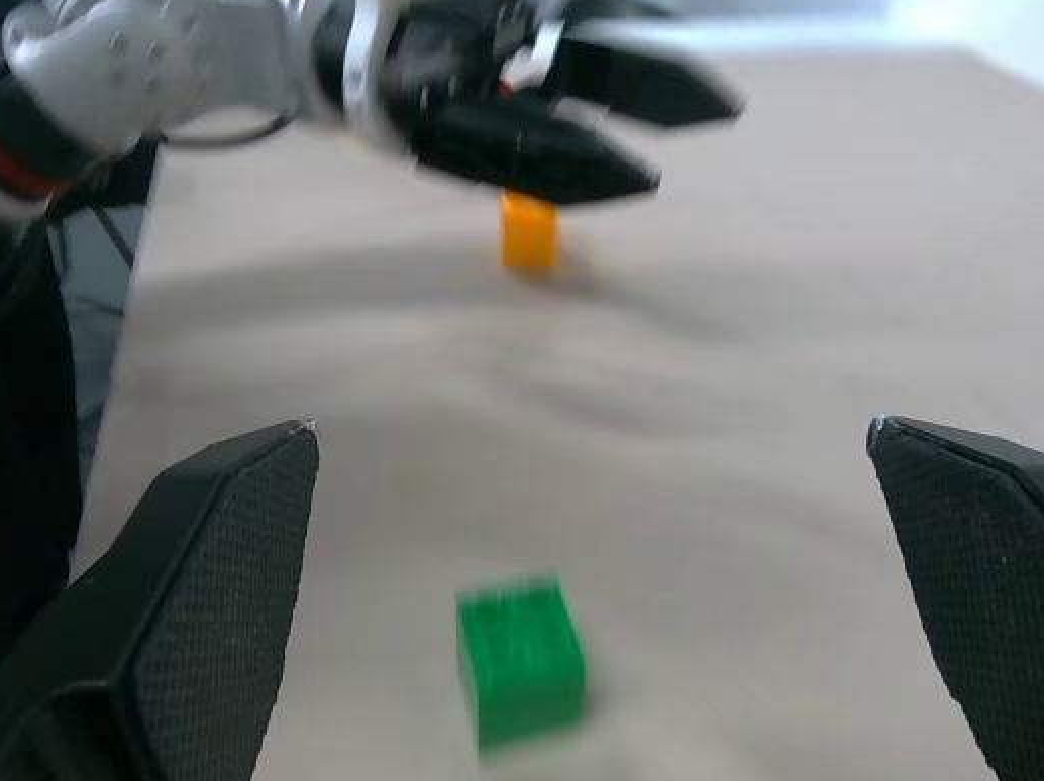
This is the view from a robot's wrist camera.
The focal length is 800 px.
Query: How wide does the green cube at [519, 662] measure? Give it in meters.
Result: 0.032m.
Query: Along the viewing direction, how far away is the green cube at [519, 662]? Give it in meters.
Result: 0.208m.
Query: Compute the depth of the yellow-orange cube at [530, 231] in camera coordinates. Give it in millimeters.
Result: 412mm.
